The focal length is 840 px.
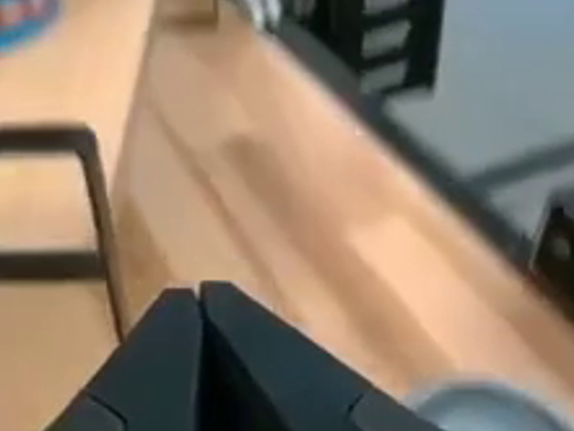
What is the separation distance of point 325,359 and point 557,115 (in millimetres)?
1913

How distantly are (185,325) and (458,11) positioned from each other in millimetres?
2292

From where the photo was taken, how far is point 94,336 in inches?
14.88

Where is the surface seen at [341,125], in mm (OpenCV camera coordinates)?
(29, -53, 505)

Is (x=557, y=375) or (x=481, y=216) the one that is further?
(x=481, y=216)

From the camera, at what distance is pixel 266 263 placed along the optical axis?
416mm

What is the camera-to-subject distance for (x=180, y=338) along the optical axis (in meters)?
0.087

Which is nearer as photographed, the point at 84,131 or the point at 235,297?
the point at 235,297

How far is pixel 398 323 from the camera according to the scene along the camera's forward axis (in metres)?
0.388

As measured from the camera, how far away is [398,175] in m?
0.469

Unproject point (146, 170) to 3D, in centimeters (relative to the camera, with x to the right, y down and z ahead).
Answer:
(-8.0, -2.6, 47.2)

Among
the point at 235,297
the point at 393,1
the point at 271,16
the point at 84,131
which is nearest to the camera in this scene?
the point at 235,297

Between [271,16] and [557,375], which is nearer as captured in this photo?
[557,375]

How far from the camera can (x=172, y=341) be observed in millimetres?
86

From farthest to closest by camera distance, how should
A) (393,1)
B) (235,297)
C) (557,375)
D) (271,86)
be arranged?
(393,1) → (271,86) → (557,375) → (235,297)

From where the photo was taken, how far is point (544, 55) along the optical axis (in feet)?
6.872

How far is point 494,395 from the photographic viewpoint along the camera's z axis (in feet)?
1.063

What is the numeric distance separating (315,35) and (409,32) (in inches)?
3.78

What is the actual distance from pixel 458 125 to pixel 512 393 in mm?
1604

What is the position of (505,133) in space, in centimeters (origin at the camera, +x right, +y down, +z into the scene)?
(43.6, -17.2, 185.6)

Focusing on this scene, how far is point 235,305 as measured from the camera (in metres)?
0.099

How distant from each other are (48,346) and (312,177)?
173 millimetres

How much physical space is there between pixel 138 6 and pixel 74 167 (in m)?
0.101
